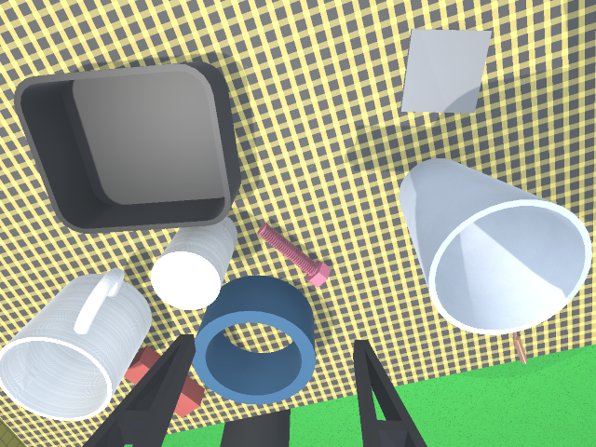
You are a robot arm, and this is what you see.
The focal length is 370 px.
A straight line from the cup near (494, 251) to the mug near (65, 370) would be 14 inches long.
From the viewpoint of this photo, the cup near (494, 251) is 9 inches away.
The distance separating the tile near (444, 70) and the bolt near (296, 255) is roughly 7 inches.
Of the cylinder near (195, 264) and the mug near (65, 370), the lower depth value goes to the cylinder.
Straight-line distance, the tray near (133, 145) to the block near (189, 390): 9 inches.
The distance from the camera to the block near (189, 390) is 14 inches.
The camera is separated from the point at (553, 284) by 8 inches.
